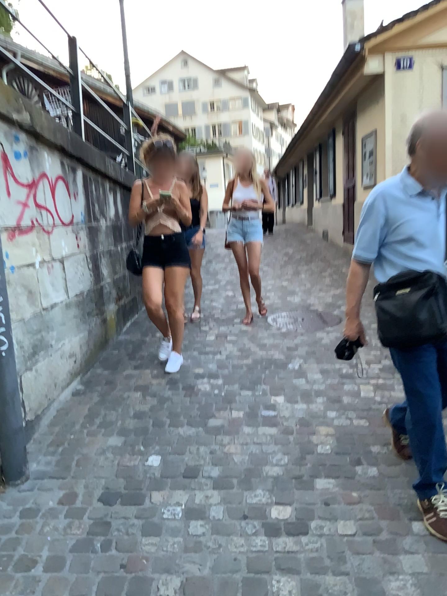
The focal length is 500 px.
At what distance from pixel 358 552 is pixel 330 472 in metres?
0.52

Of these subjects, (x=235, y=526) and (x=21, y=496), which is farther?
(x=21, y=496)

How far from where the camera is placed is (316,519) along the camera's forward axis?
79.1 inches

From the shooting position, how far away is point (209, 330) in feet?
15.5

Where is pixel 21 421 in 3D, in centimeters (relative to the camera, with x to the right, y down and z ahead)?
(-94, 61, 231)

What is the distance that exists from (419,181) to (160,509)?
1.70 m

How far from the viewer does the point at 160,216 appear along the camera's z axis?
3.55 meters

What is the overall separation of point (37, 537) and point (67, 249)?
6.39 ft

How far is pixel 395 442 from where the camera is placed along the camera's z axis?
238cm

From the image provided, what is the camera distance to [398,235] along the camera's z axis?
196cm

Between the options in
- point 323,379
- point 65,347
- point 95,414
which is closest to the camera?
point 95,414

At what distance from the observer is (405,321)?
1.85 metres

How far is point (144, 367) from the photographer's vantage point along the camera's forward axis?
3.80m

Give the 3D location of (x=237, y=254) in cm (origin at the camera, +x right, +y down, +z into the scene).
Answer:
(15, -37, 489)

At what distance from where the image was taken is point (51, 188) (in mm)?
3125

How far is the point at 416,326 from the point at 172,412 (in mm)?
1690

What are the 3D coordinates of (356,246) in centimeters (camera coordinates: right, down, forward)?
(56, -19, 207)

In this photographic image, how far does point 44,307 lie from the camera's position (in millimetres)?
2920

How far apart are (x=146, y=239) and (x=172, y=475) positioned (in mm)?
1769

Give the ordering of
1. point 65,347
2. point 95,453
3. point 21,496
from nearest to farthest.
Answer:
point 21,496, point 95,453, point 65,347

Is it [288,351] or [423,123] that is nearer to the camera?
[423,123]

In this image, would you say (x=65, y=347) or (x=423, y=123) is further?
(x=65, y=347)

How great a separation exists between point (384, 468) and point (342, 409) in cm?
65
